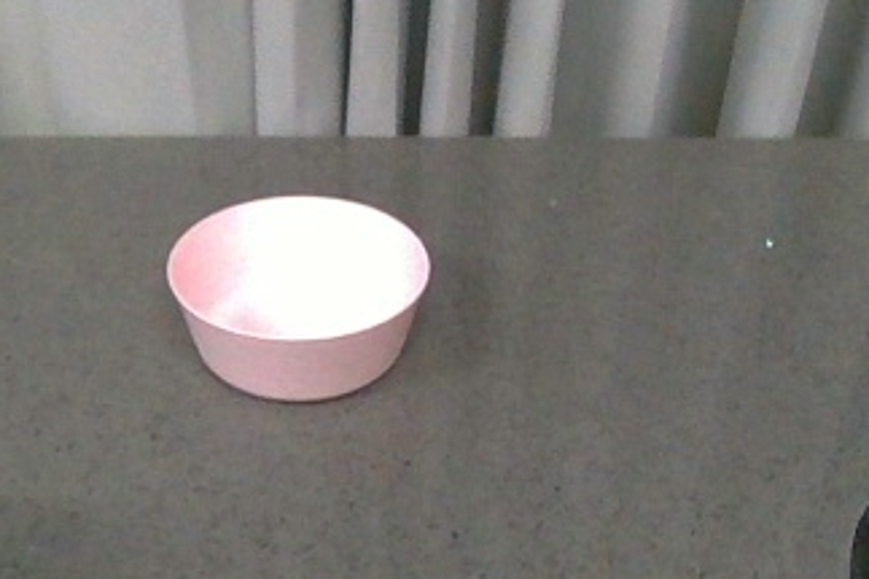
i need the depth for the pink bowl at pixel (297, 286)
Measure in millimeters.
about 547 millimeters
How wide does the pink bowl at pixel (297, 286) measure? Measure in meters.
about 0.111 meters
